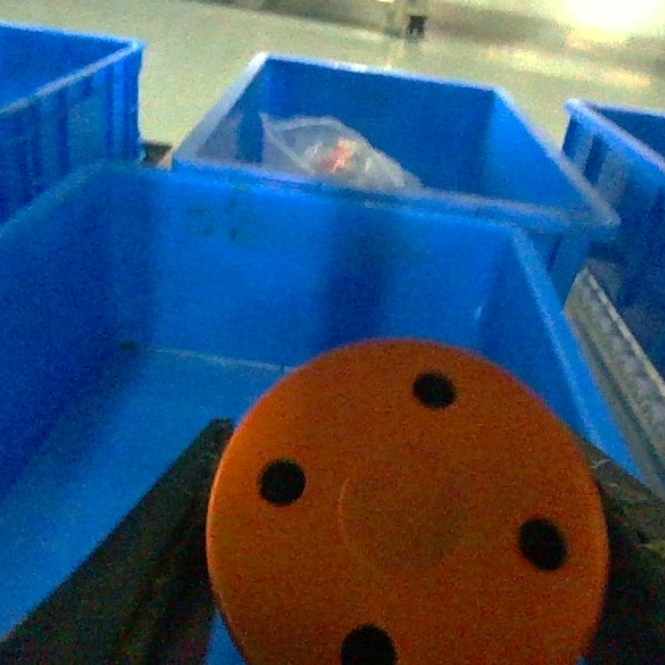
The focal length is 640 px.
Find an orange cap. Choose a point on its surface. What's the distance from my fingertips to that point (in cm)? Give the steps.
Where the fingertips would meet: at (377, 441), depth: about 10.1 cm
Orange cap: at (407, 513), depth: about 6.7 cm
Ahead = object depth - fingertip depth = 6.7 - 10.1 = -3.4 cm
Right of the fingertips: about 0.0 cm
Down from the fingertips: about 0.0 cm
Total distance = sqrt(ahead^2 + right^2 + down^2) = sqrt((-3.4)^2 + 0.0^2 + 0.0^2) = 3.4 cm
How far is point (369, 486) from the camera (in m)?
0.07
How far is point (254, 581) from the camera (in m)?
0.07
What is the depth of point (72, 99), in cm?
68.7
